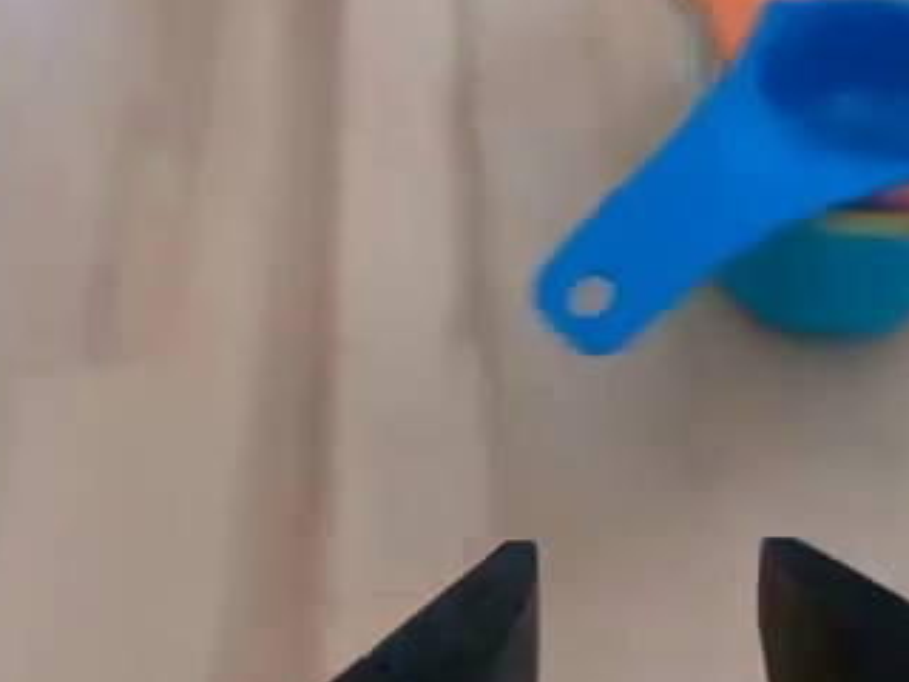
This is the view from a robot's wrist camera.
Operator: Am I, at my fingertips, closer than 40 centimeters to the blue cup located at (864, 89)?
Options: Yes | No
Robot: Yes
